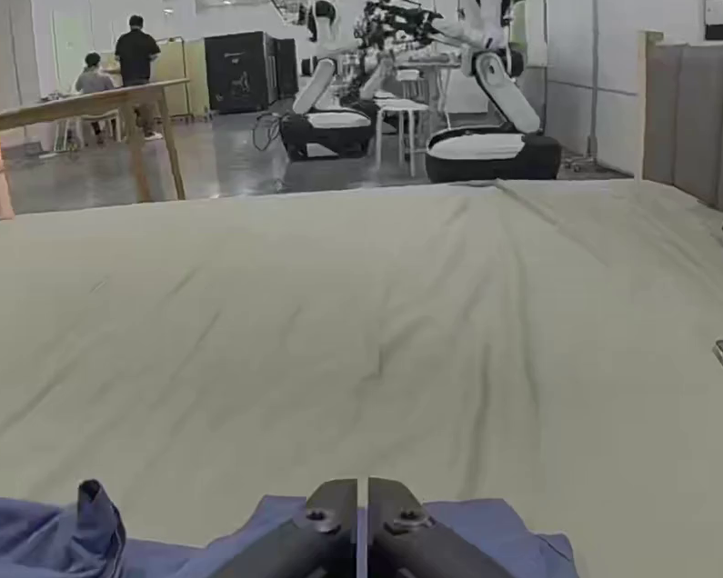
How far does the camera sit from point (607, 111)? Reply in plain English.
The image puts point (607, 111) at a depth of 9.8 feet.
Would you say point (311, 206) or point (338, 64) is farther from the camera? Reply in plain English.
Of the pair point (311, 206) and point (338, 64), the one farther out is point (338, 64).
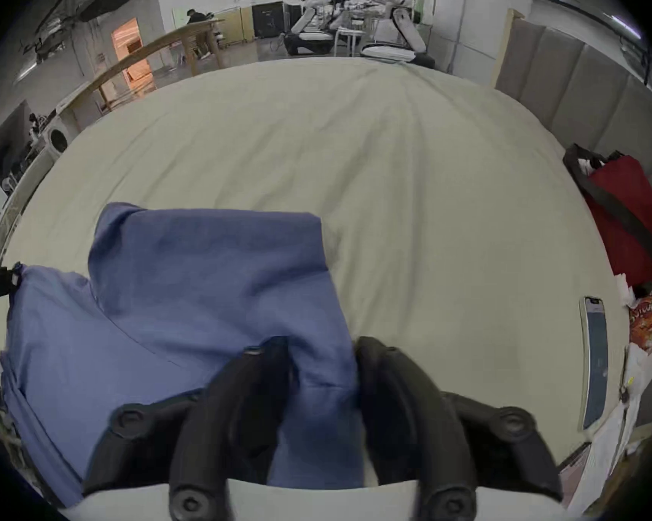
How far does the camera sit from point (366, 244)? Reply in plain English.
The image puts point (366, 244) at a depth of 0.5 feet.
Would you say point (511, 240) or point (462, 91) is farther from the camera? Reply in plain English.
Of the pair point (511, 240) and point (462, 91), the one farther out is point (462, 91).
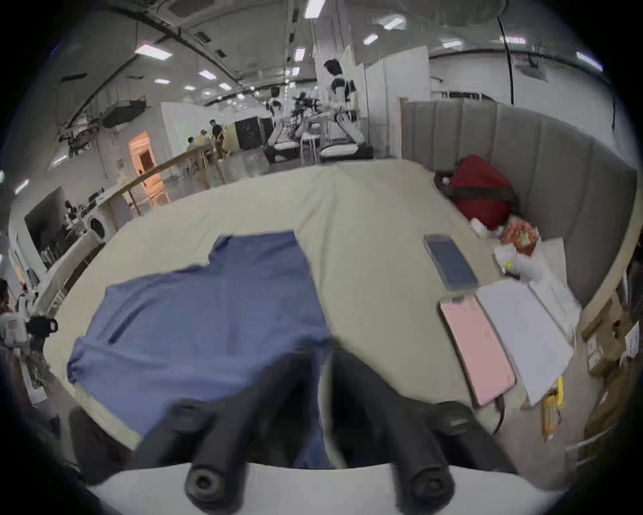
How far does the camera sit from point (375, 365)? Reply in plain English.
The image puts point (375, 365) at a depth of 0.6 feet.
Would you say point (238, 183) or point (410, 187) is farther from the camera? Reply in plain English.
Of the pair point (238, 183) and point (410, 187), the one farther out is point (238, 183).
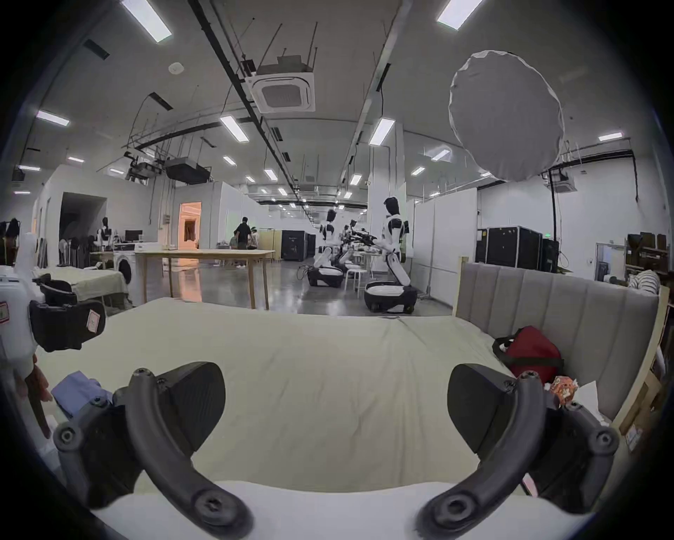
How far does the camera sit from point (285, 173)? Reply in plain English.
The image puts point (285, 173) at a depth of 22.5 feet.
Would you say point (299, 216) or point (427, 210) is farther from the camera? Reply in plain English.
Of the pair point (299, 216) and point (427, 210), the one farther out is point (299, 216).
